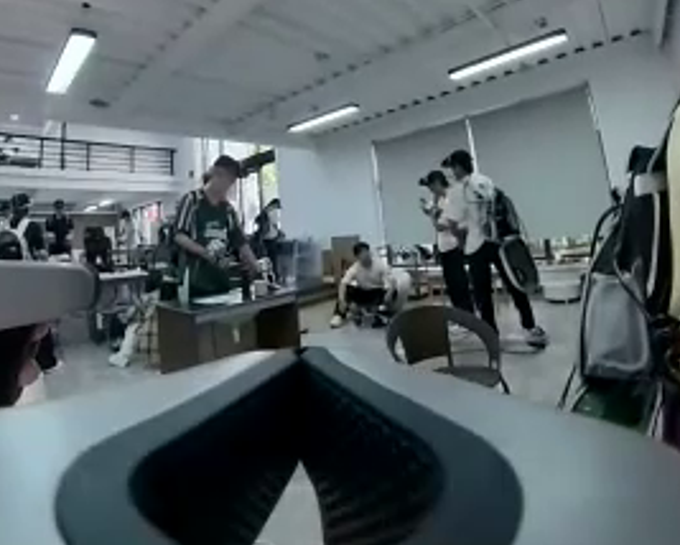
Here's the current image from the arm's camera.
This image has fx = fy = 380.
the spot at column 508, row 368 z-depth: 272.3 centimetres
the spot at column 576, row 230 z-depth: 441.3 centimetres
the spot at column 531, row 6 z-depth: 258.8 centimetres
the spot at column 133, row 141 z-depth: 397.1 centimetres
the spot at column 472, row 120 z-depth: 461.6 centimetres
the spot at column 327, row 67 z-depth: 366.4 centimetres
